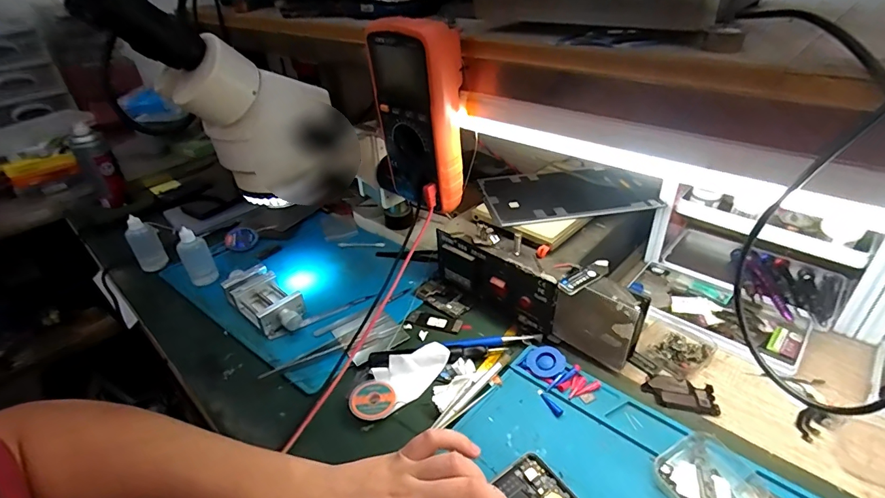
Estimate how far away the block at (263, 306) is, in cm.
53.9
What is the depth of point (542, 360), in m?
0.441
